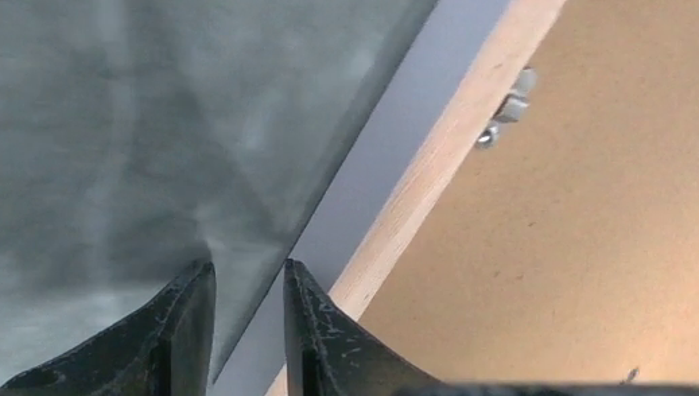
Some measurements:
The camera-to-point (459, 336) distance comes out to 21.6cm.
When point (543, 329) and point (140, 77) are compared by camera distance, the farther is point (543, 329).
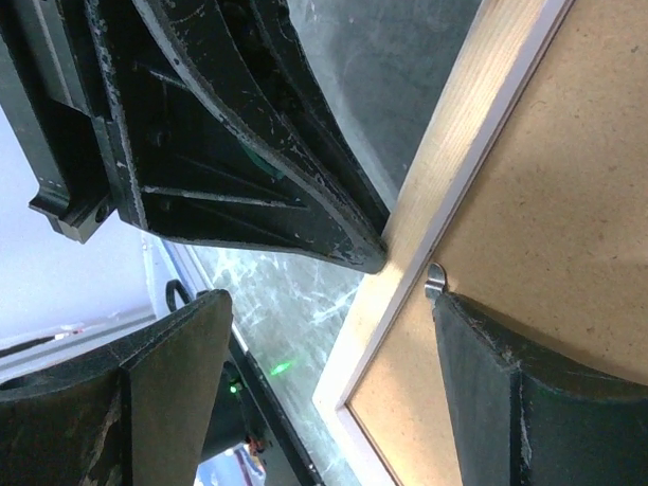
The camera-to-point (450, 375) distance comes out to 12.4cm.
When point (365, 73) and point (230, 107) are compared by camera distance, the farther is point (365, 73).
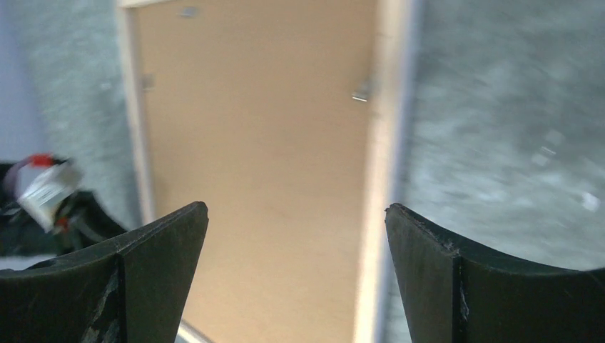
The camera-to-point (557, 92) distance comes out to 16.1cm.
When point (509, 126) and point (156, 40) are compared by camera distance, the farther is point (156, 40).
